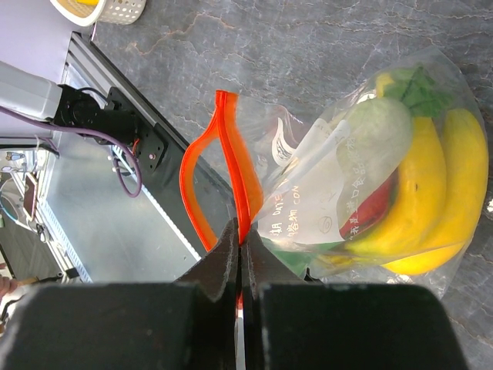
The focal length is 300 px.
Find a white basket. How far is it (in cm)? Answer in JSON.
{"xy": [120, 11], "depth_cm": 49.0}
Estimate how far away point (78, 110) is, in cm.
45.4
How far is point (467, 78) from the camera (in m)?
0.268
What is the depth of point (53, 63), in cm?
70.0
